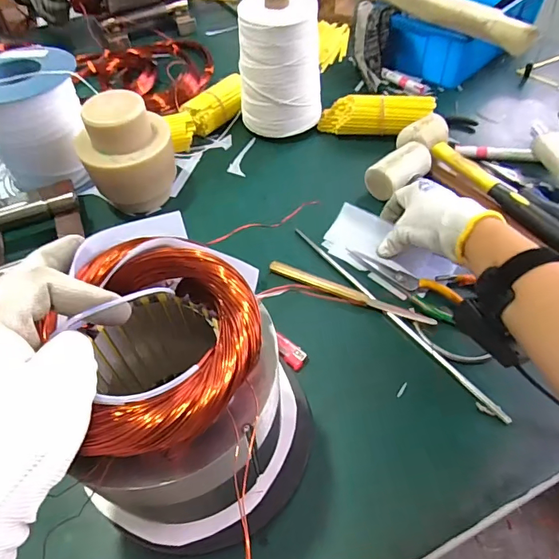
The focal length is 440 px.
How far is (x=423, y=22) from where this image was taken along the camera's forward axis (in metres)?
0.699

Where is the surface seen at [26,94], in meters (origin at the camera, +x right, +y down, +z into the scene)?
(-0.305, -0.221, 0.533)

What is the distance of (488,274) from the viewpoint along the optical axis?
0.355 m

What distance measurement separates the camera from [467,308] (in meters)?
0.401

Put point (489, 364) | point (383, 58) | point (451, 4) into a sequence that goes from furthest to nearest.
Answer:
point (383, 58) → point (451, 4) → point (489, 364)

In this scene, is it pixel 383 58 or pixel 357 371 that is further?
pixel 383 58

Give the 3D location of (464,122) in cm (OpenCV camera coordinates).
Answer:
(27.6, -23.3, 68.1)

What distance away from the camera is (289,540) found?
332mm

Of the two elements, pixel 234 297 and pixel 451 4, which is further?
pixel 451 4

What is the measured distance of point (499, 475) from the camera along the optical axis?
360 millimetres

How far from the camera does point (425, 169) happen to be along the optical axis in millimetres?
573

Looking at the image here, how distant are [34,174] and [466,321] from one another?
0.556 meters

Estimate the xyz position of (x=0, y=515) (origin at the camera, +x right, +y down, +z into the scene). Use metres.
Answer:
(-0.114, 0.096, 0.170)

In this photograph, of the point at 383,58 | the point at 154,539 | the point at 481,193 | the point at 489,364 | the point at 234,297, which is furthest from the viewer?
the point at 383,58

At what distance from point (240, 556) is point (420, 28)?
2.463 feet

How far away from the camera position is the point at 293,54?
1.904 ft

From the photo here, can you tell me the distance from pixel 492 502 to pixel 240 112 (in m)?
0.595

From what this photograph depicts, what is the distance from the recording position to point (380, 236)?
1.693ft

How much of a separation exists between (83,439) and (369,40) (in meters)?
0.748

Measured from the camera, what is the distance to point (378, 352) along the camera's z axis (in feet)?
1.434

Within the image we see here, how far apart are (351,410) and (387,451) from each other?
47mm

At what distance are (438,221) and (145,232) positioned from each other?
264 millimetres

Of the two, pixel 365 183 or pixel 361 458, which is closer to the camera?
pixel 361 458
